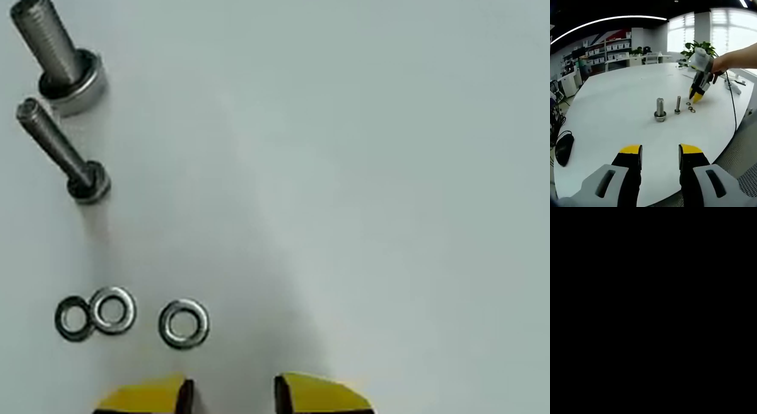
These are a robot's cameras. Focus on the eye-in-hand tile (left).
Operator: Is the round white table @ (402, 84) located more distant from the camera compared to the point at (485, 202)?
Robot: yes
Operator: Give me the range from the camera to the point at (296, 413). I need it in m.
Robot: approximately 0.086 metres
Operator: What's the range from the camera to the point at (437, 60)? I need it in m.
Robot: approximately 0.195 metres
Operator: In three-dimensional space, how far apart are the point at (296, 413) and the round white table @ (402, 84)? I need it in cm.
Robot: approximately 16.9 centimetres
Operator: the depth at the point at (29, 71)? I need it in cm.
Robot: approximately 17.9 centimetres
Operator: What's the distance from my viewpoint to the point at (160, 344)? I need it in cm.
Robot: approximately 12.6 centimetres
